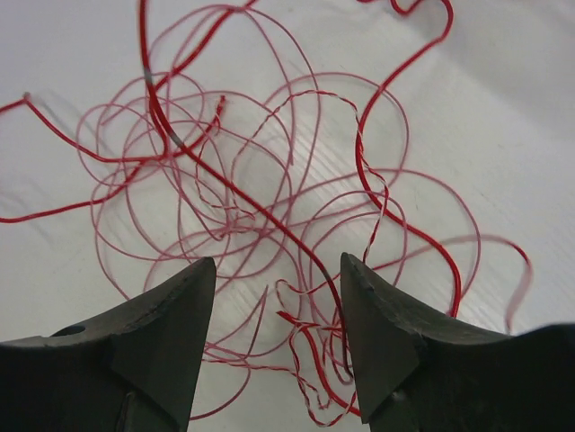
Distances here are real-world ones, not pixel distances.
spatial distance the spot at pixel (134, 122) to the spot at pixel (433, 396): 24.1 cm.
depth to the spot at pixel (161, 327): 8.6 cm.
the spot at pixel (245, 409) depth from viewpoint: 19.5 cm.
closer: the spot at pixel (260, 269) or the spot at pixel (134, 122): The spot at pixel (260, 269).
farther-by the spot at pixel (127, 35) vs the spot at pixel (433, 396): 19.3 cm.
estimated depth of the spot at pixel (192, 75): 23.2 cm.
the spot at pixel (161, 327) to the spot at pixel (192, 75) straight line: 19.3 cm.
